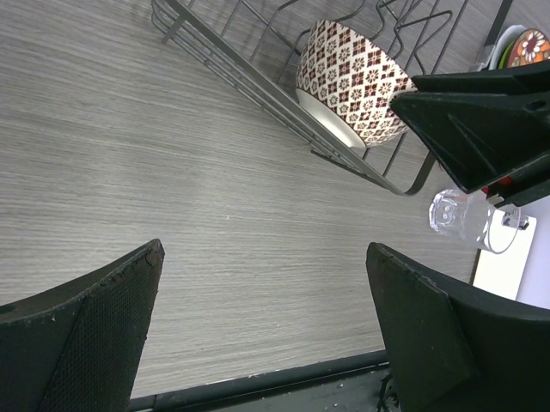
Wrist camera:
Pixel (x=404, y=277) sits 0.11 metres from the camera.
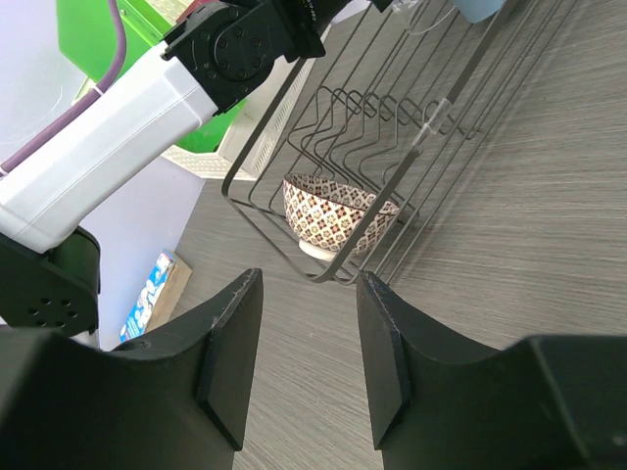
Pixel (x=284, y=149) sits 0.64 metres from the camera.
